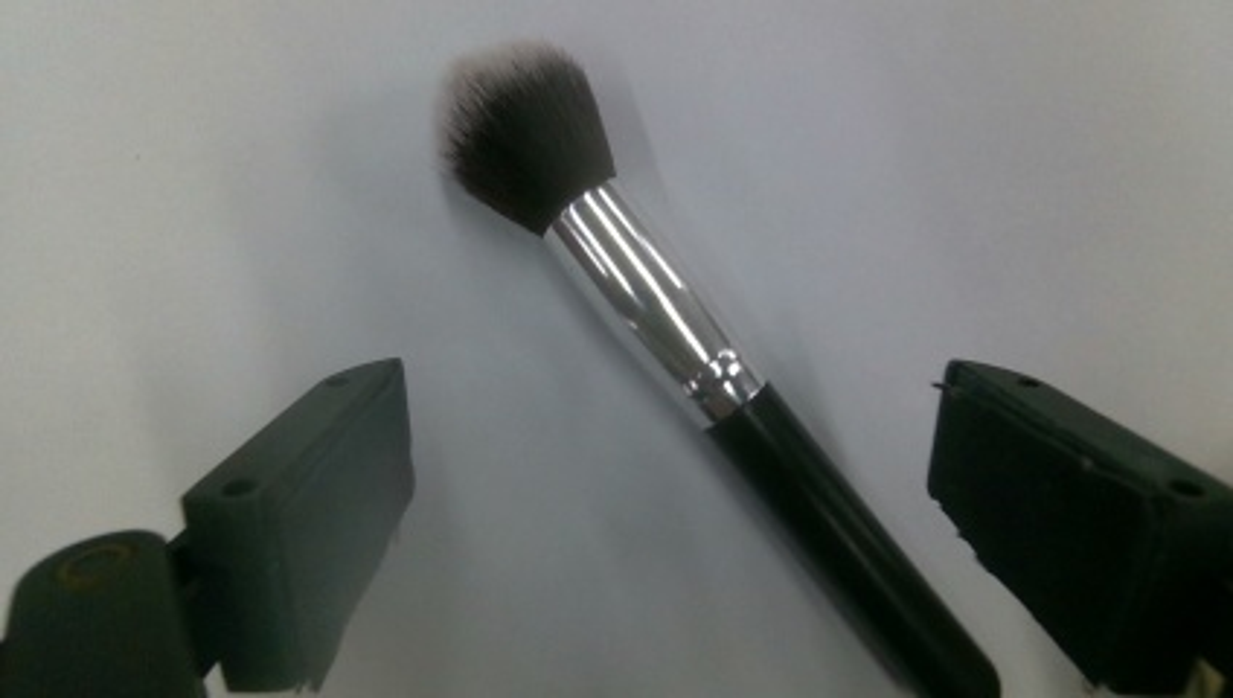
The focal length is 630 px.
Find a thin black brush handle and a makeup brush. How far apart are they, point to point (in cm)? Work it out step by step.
Thin black brush handle: pixel (914, 632), depth ≈ 12.2 cm
Makeup brush: pixel (524, 141), depth ≈ 11.5 cm
Offset across the image ≈ 12.0 cm
Depth offset = 12.2 − 11.5 = 0.7 cm
Straight-line distance = √(offset across the image² + depth offset²) = √(12.0² + 0.7²) = 12.0 cm
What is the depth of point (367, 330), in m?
0.139
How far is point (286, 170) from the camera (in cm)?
14.0
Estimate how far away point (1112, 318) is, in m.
0.137
